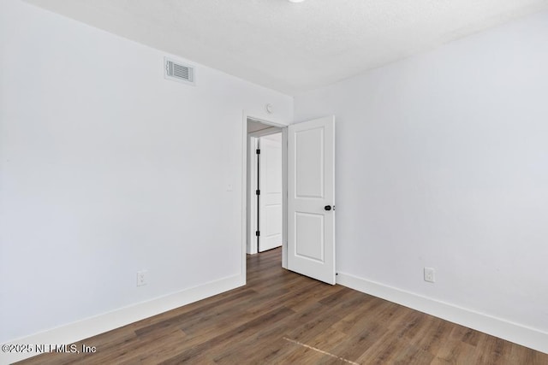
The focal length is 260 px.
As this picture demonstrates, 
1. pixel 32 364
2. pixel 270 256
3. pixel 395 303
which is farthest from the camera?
pixel 270 256

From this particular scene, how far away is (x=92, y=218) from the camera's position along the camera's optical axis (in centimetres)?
215

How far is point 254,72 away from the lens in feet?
9.89

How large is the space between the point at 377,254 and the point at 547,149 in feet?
5.58

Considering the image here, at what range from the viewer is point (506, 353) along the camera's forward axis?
6.22 feet

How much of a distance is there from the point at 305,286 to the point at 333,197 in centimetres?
115

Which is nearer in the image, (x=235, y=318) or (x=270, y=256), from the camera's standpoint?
(x=235, y=318)

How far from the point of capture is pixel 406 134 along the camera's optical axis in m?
2.70

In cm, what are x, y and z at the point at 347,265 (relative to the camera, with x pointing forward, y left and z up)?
(318, -91, -103)

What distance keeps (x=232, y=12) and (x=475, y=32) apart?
210 centimetres

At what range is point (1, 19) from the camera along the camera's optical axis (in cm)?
179

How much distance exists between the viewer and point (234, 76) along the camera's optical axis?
3.13 meters

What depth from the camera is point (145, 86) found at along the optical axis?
245 centimetres

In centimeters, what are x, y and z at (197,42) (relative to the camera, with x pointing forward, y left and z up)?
(239, 71, 131)

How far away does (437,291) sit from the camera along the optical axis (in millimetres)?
2451

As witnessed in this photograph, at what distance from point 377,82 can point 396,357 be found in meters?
2.66

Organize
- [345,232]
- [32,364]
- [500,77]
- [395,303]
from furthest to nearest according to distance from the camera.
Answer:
[345,232], [395,303], [500,77], [32,364]

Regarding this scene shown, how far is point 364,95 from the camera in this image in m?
3.06

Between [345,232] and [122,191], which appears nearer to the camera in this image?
[122,191]

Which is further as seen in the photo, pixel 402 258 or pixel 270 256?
pixel 270 256

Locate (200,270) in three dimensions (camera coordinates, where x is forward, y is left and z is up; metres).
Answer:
(2.81, 0.80, -0.96)

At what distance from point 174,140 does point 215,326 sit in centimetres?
181

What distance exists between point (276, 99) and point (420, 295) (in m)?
2.92
